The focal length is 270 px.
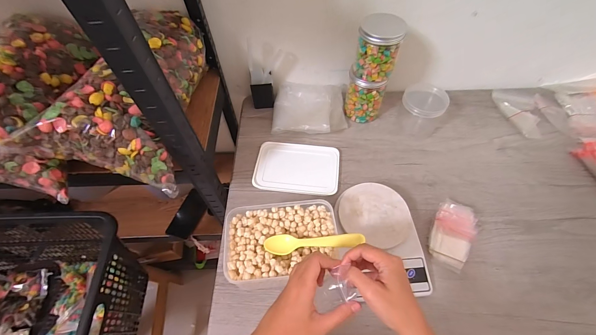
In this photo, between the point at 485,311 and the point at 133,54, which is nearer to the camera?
the point at 133,54

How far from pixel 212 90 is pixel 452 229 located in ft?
1.95

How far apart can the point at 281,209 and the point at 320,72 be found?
1.385 feet

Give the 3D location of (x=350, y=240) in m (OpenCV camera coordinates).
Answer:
(0.083, 0.116, 0.429)

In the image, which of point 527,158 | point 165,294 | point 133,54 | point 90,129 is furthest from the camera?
point 165,294

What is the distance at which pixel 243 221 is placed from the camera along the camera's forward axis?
1.542ft

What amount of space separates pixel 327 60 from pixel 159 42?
39.3 cm

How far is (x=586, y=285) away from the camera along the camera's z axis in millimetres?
462

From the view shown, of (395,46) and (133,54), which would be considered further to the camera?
(395,46)

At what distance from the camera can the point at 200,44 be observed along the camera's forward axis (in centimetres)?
57.6

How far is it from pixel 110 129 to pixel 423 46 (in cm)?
73.7

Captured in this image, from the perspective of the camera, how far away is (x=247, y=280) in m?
0.41

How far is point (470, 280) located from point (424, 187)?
7.67 inches

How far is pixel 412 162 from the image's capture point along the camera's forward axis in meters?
0.63

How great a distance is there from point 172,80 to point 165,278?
94.0cm

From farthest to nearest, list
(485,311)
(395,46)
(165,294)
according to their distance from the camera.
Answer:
(165,294), (395,46), (485,311)

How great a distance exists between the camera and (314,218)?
465mm

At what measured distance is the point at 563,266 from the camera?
1.586 ft

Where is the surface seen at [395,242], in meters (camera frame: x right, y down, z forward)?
(0.178, 0.136, 0.494)

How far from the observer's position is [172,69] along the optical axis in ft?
1.62

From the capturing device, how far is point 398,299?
284 millimetres

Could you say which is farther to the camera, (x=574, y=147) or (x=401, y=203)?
(x=574, y=147)

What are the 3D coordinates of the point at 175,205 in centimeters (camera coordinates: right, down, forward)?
(-40.4, 12.7, 89.5)
